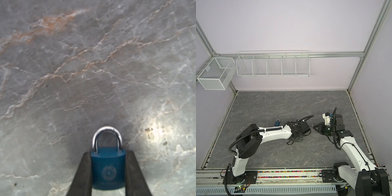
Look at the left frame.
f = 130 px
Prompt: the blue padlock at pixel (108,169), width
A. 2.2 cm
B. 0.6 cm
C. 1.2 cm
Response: A

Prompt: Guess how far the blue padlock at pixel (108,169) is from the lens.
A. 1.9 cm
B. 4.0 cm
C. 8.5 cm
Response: C

